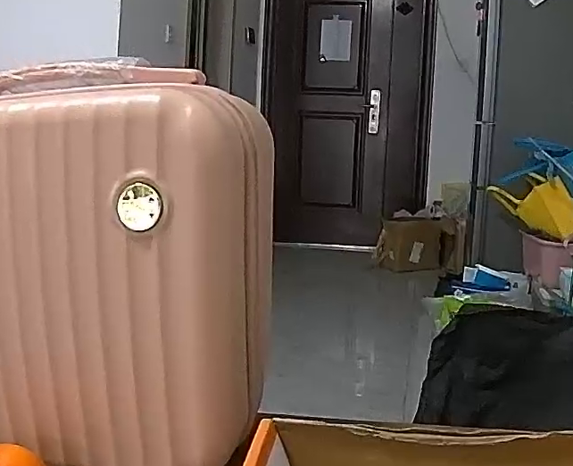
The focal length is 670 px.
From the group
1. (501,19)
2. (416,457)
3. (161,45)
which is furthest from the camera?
(161,45)

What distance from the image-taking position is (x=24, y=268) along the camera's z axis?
35.0 cm

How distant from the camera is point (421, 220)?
413.2 cm

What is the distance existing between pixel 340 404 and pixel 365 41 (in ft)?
9.483

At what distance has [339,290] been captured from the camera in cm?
373.7

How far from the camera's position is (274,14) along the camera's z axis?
4537 millimetres

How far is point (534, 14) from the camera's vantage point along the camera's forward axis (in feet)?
8.525

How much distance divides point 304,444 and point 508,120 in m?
2.611

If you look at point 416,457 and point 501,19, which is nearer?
point 416,457

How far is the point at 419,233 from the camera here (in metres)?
4.080

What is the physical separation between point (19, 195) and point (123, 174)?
2.52 inches

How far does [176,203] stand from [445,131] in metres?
4.323

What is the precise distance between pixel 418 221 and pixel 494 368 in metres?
3.067

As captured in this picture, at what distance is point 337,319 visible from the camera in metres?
3.262

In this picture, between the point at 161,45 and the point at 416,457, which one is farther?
the point at 161,45

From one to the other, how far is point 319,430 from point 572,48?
8.888ft

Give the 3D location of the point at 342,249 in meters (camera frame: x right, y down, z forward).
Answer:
(0.384, 0.113, 4.623)

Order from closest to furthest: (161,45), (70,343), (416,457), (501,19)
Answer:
(416,457), (70,343), (501,19), (161,45)

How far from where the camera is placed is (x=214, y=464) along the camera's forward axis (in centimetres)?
36.3

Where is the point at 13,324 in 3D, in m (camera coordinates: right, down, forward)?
(-0.157, 0.046, 0.358)

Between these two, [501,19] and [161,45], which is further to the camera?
[161,45]

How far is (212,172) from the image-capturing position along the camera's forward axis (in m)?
0.334

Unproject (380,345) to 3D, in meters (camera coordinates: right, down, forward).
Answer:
(0.416, 0.495, 2.917)
